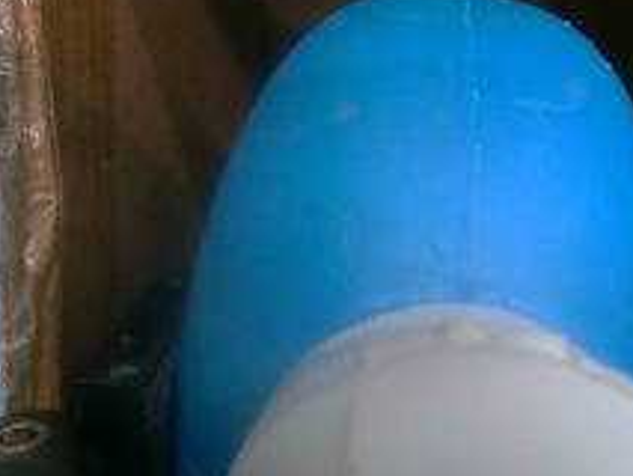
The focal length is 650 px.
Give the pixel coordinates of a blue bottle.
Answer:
(450,179)

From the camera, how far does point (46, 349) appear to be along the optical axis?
7.5 cm

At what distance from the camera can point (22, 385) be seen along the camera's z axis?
76 millimetres

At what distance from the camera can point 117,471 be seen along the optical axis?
0.075 m

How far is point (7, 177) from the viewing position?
2.75 inches

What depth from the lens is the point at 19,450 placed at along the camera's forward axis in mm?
68

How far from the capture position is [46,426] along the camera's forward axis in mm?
71
